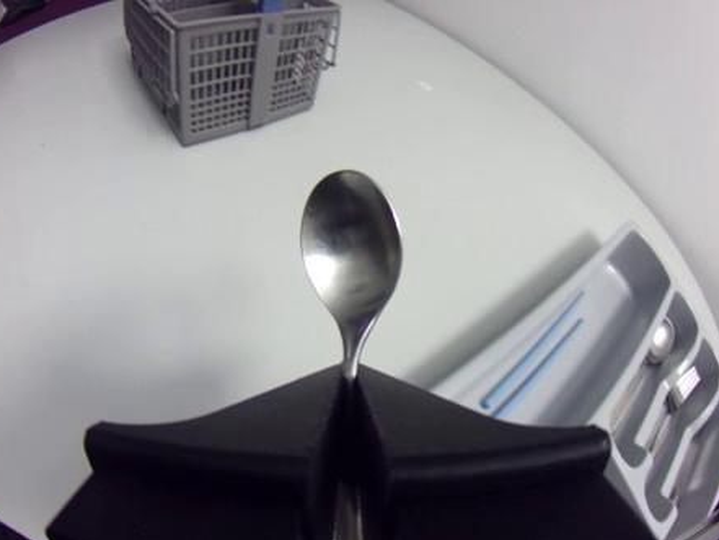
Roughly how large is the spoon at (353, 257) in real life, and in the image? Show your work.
True size ~ 4.5 cm
Opposite edges: (339, 171), (366, 337)
Size in pixels = sqrt((366 - 339)**2 + (337 - 171)**2) = 168 px
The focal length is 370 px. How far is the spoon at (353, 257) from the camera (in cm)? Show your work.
Depth = focal length * true size / size in pixels = 370 * 4.5 / 168 = 9.9 cm
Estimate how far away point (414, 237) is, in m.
0.296
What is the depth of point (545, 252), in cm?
33.3
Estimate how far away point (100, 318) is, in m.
0.196
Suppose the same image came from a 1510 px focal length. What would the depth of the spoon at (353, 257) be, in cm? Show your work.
Depth = focal length * true size / size in pixels = 1510 * 4.5 / 168 = 40.4 cm
